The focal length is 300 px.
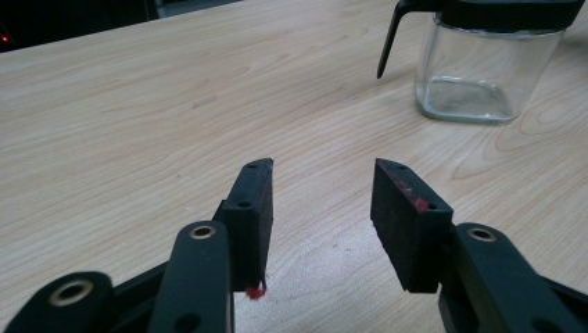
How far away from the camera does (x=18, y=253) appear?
160mm

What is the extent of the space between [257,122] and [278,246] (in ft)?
0.373

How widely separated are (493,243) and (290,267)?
0.099 metres

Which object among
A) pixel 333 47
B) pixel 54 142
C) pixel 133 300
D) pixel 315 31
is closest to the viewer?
pixel 133 300

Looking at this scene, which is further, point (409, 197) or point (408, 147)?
point (408, 147)

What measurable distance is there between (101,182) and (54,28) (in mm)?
1526

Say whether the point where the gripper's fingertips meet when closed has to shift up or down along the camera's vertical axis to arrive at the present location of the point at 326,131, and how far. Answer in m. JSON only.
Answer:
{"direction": "up", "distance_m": 0.034}

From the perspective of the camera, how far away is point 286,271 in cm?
14.5

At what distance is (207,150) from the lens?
0.215m

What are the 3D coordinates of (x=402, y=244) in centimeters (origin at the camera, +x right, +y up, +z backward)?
(3.0, -2.1, -8.2)

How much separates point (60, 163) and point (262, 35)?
0.264m

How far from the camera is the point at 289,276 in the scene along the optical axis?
0.468ft

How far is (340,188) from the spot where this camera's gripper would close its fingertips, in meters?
0.072

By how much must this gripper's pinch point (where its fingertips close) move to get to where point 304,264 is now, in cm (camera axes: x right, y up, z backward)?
(-0.5, -4.0, -3.3)

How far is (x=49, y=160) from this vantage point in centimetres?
21.7

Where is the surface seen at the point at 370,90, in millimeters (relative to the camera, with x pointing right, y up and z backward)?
(67, 67, -265)

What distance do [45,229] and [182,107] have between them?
0.133m

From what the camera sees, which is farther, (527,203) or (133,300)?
(527,203)

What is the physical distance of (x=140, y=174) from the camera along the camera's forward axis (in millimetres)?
201

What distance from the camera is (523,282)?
0.177 feet

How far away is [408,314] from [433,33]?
175 millimetres

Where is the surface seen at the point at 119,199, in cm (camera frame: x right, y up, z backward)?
(-10.8, -2.0, -18.5)

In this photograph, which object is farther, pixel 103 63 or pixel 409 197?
pixel 103 63

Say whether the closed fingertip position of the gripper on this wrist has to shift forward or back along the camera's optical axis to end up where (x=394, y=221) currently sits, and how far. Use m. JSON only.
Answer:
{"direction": "back", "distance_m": 0.026}

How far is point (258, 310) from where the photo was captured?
0.433 ft

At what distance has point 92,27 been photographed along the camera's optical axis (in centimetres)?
128.0

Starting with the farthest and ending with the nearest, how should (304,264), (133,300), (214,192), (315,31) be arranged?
(315,31) > (214,192) > (304,264) > (133,300)
